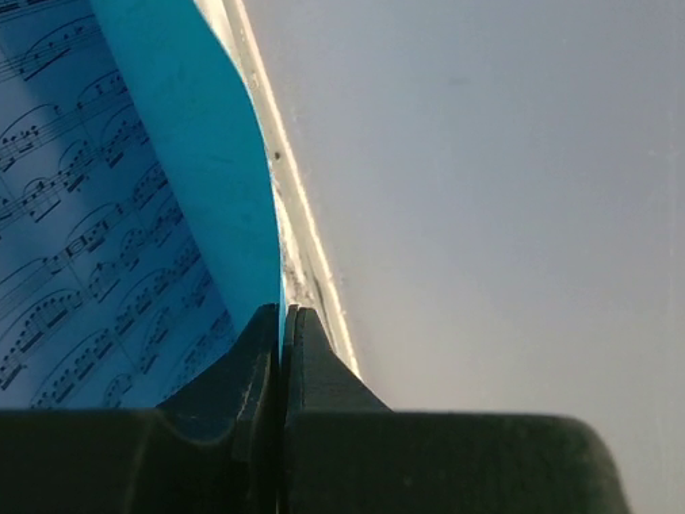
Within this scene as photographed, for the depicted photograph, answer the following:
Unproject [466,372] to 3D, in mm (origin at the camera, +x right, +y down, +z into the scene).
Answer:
(102, 96, 446)

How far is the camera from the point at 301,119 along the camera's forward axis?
386mm

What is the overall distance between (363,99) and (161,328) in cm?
20.5

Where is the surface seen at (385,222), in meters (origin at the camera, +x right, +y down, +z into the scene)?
(0.032, -0.026, 0.405)

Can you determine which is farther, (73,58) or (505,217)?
(505,217)

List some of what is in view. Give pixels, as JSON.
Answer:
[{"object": "cyan sheet", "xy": [179, 150]}]

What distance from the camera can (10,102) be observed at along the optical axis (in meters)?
0.193

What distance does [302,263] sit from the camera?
398mm

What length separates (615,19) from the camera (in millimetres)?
292

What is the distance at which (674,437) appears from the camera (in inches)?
15.70

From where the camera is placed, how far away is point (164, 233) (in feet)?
0.869

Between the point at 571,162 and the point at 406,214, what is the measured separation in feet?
0.379

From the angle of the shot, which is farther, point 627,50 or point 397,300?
point 397,300

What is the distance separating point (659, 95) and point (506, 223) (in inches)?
4.54

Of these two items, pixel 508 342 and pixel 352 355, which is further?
pixel 352 355

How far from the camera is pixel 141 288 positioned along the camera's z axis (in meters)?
0.250

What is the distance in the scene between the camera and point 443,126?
1.159 ft

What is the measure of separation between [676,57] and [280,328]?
284 millimetres
